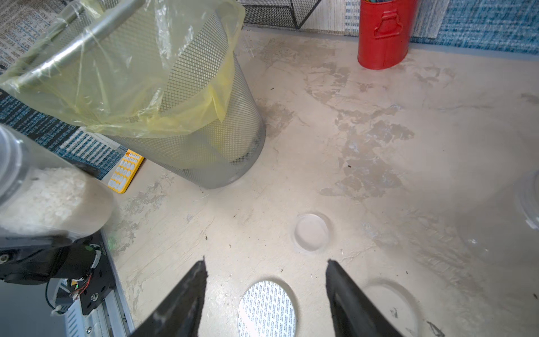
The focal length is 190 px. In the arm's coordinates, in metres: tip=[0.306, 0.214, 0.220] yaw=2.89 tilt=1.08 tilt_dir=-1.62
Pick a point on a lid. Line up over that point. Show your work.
Lid: at (266, 314)
Going straight down, the gripper lands at: (319, 290)
Gap right in the picture ~ -0.074 m
Gap up in the picture ~ -0.025 m
Picture right, in the arm's axes = (cos(yaw), sin(yaw)) = (cos(2.89), sin(2.89)) = (-0.969, 0.249)
Picture up, in the arm's axes = (-sin(yaw), cos(yaw)) = (-0.249, -0.969)
Move = gap right * picture right + gap up * picture up = -0.074 * (-0.969, 0.249) + (-0.025) * (-0.249, -0.969) = (0.078, 0.006) m
Target = tip + move = (0.306, 0.214) + (0.078, 0.006) = (0.384, 0.220) m
Length of the move = sqrt(0.078**2 + 0.006**2) = 0.078 m
Lined up before moving (within 0.02 m)? 0.078 >= 0.02, so no
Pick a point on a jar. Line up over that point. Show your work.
Jar: at (55, 200)
Going straight down, the gripper lands at: (319, 290)
Gap right in the picture ~ -0.162 m
Gap up in the picture ~ 0.048 m
Picture right, in the arm's axes = (cos(yaw), sin(yaw)) = (cos(2.89), sin(2.89)) = (-0.969, 0.249)
Picture up, in the arm's axes = (-sin(yaw), cos(yaw)) = (-0.249, -0.969)
Move = gap right * picture right + gap up * picture up = -0.162 * (-0.969, 0.249) + 0.048 * (-0.249, -0.969) = (0.145, -0.087) m
Target = tip + move = (0.306, 0.214) + (0.145, -0.087) = (0.451, 0.127) m
Length of the move = sqrt(0.145**2 + (-0.087)**2) = 0.169 m
Lined up before moving (within 0.02 m)? 0.169 >= 0.02, so no
